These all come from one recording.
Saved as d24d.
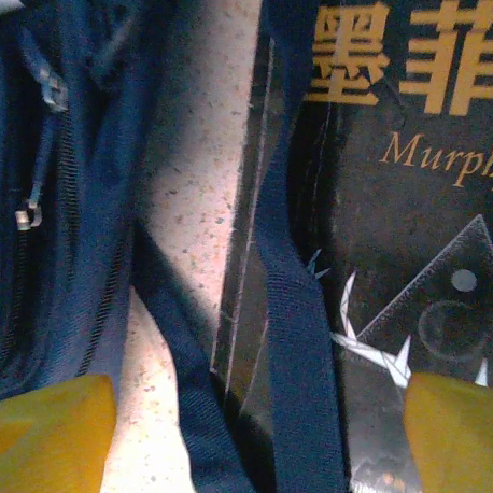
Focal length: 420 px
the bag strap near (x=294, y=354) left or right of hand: right
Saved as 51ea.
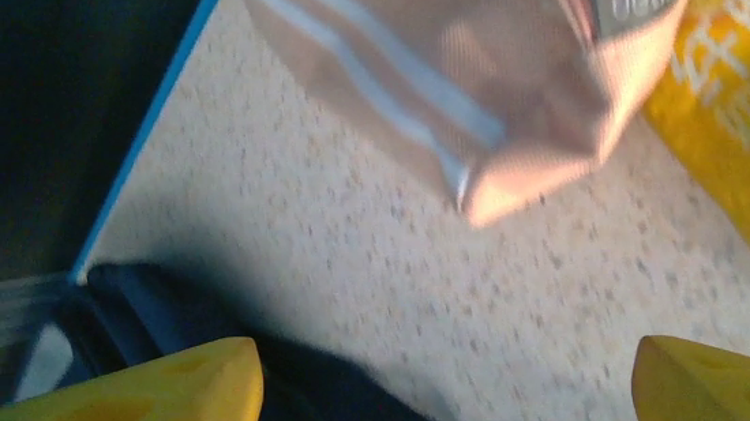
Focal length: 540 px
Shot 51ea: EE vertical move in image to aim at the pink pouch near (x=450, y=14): up
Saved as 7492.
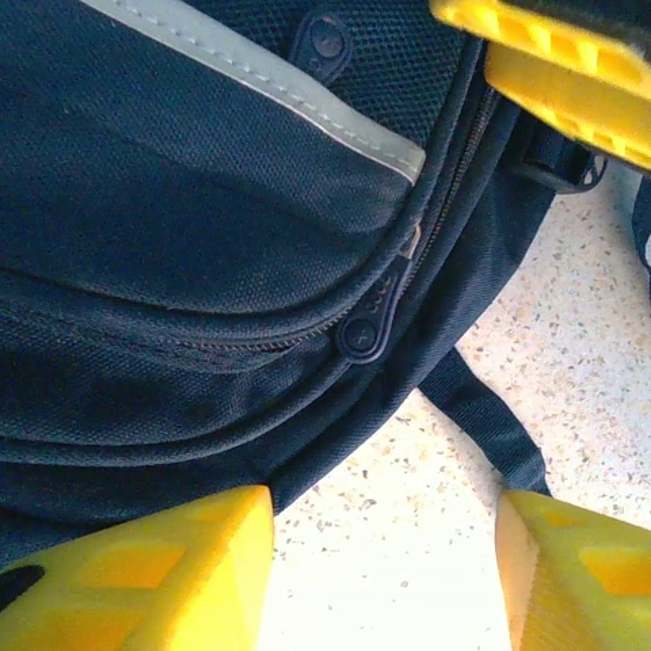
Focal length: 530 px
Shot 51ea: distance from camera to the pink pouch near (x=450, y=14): 14 centimetres
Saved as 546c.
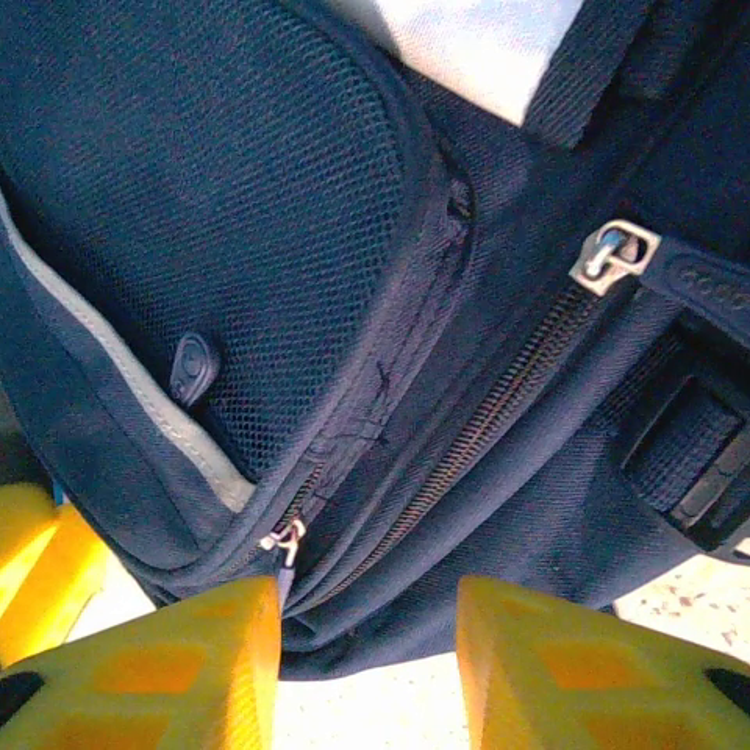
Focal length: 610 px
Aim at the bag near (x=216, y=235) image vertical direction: up
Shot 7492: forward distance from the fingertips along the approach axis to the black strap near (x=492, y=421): 12 centimetres
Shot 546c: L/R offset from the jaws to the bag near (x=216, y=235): 3 centimetres left
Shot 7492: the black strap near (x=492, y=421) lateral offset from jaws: 5 centimetres right
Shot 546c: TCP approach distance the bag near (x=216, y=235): 6 centimetres
